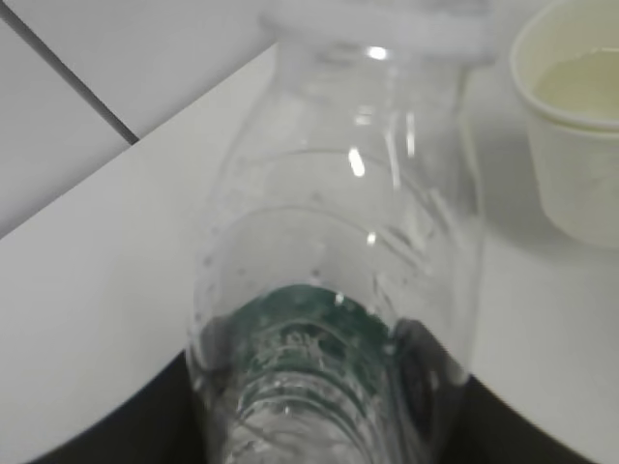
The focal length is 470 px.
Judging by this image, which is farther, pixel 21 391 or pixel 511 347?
pixel 21 391

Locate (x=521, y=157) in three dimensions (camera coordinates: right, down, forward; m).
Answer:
(0.130, -0.036, 0.293)

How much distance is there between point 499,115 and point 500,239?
3.58 inches

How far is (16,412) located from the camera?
1.008ft

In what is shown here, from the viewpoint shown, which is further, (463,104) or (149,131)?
(149,131)

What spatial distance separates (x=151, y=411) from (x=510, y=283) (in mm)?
224

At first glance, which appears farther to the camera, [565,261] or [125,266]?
[125,266]

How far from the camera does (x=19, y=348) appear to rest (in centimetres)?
33.3

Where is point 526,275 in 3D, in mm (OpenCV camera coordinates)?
(116, 32, 257)

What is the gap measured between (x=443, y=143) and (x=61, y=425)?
297mm

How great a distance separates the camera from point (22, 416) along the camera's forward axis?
1.000 ft

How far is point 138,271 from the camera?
0.337 metres

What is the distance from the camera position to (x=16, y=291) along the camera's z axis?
361 mm

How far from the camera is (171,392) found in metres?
0.083

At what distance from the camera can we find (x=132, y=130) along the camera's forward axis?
1.324 ft

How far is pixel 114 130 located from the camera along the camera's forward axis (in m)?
0.395

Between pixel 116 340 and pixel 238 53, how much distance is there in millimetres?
253
